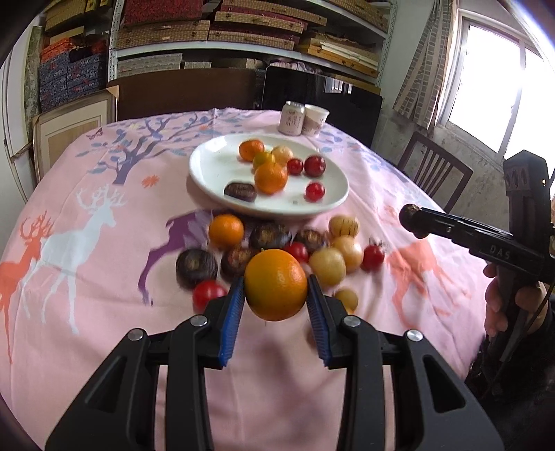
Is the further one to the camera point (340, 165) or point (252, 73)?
point (252, 73)

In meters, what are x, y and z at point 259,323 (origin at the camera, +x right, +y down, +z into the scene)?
(-0.013, 0.084, 0.174)

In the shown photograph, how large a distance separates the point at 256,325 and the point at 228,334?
0.107 metres

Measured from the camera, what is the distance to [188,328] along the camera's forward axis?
68 mm

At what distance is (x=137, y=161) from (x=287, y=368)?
1.343 feet

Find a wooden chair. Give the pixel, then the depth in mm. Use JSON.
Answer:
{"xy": [437, 170], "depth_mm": 763}

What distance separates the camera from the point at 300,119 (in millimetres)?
525

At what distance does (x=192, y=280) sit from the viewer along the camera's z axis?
0.579 ft

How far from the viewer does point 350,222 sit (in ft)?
0.823

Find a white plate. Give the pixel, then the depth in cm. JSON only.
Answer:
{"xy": [215, 167], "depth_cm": 33.3}

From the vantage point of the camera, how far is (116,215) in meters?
0.227

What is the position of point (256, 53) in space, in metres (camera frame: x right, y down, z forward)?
(-0.112, -1.120, 1.028)

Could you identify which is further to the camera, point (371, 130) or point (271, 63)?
point (371, 130)

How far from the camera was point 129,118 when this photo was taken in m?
0.881

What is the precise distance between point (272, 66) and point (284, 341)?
1299 millimetres

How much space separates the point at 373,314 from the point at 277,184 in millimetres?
205

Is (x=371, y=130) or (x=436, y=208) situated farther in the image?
(x=371, y=130)

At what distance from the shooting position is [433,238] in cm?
31.5

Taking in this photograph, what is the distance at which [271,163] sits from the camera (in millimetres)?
293
